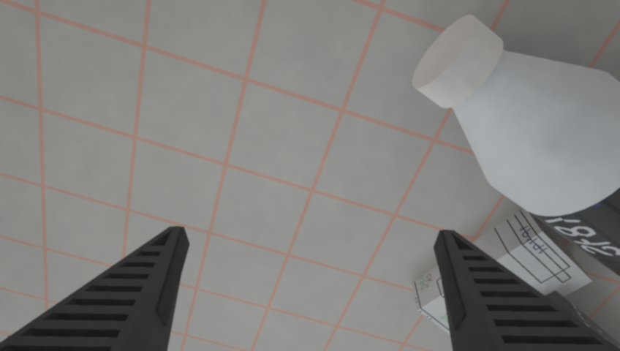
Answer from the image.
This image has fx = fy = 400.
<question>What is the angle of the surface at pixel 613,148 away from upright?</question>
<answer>about 67 deg</answer>
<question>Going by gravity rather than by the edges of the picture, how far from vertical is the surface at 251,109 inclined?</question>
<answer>about 90 deg</answer>
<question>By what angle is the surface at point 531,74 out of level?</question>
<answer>about 52 deg</answer>
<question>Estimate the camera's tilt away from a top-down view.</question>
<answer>about 30 deg</answer>
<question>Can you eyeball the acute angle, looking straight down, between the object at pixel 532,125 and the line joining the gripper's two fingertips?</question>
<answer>about 34 deg</answer>
